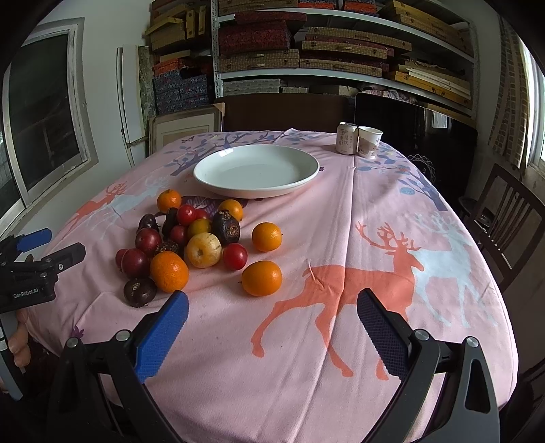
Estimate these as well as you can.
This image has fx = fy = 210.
<question>What's the range from the camera to the spot at (199, 315), in centimetres? No need to be exact.</question>
<answer>19 centimetres</answer>
<question>What's the range from the camera to the spot at (221, 240), in centimetres? No need to be exact.</question>
<answer>26 centimetres</answer>
<question>What's the range from the camera to the spot at (418, 265), in centimetres? No need to be exact.</question>
<answer>23 centimetres</answer>
<question>What's the range from the camera to the spot at (398, 199), in centimetres? No need to be exact.</question>
<answer>35 centimetres</answer>
<question>What's the range from the camera to the spot at (168, 115), in centimetres? No need to be exact.</question>
<answer>127 centimetres</answer>
<question>What's the range from the camera to the spot at (286, 301), in centimetres? No need to be exact.</question>
<answer>20 centimetres</answer>
<question>how far away is the spot at (199, 315) from the spot at (340, 397)
Measure in centimetres. No need to be exact.</question>
<answer>15 centimetres</answer>
<question>Tell me how far into the scene the spot at (340, 397) sits, measured from the camera. Measure in centimetres. No need to be exact.</question>
<answer>12 centimetres</answer>
